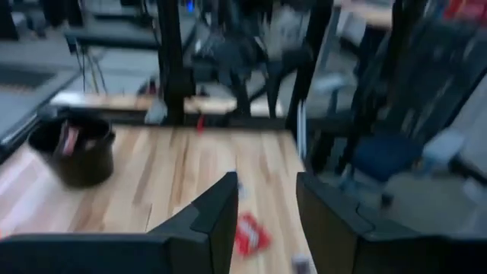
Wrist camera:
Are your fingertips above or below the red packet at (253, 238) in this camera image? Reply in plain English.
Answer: The fingertips appear above the red packet at (253, 238) in the camera image.
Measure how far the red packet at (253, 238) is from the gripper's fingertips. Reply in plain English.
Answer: Roughly 0.408 meters.
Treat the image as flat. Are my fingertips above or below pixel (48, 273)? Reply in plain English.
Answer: In the image, the fingertips are above pixel (48, 273).
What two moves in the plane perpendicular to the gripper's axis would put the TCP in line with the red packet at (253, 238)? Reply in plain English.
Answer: Move the gripper 0.003 meters to the right and 0.290 meters down.
